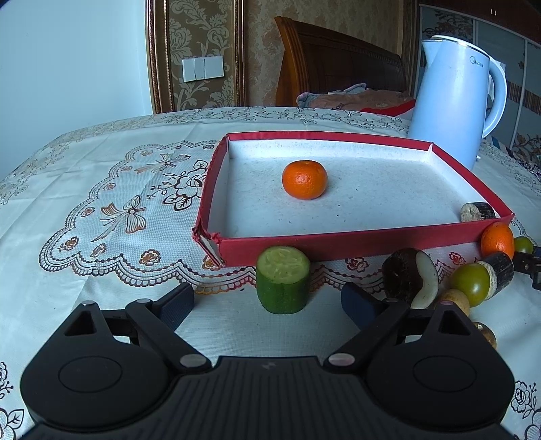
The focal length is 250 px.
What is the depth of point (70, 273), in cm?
16.3
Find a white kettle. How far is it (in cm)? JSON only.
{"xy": [449, 110], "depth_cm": 31.2}
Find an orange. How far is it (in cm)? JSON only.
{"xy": [303, 177], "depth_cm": 22.8}
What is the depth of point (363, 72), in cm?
144.7
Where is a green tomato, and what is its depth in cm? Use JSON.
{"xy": [470, 278], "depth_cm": 13.3}
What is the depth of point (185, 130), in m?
0.428
